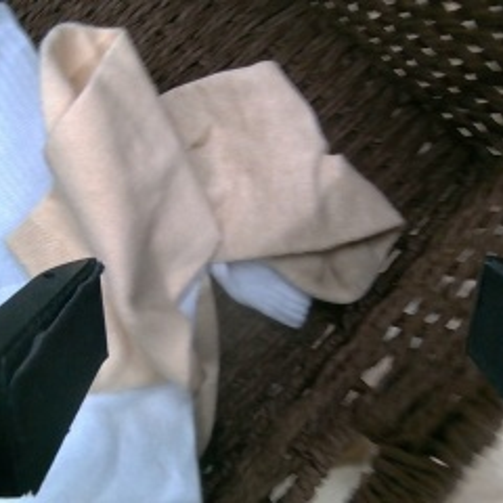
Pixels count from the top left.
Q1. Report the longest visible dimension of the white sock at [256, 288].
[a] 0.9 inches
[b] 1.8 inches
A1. [b]

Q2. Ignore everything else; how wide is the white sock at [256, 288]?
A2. 0.7 inches

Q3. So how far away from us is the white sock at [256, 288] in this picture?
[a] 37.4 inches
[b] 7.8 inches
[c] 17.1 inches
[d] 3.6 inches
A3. [b]

